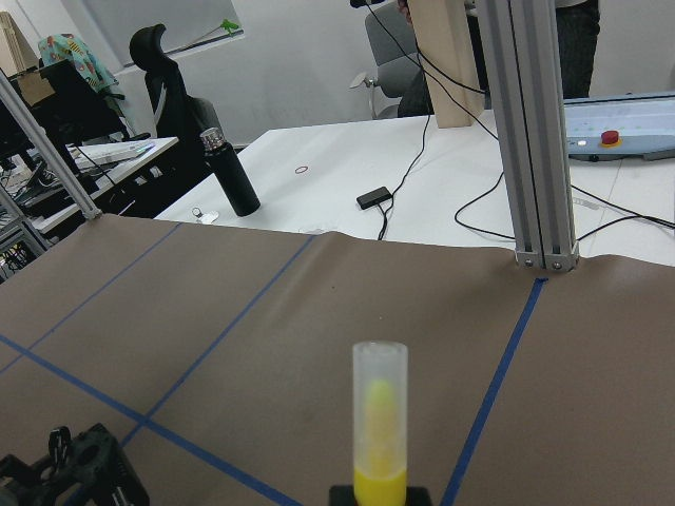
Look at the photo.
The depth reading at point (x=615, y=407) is 43.5 cm.
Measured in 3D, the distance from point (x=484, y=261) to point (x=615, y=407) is 25.3 cm.
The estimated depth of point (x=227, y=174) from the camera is 119.7 cm.
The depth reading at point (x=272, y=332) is 68.3 cm.
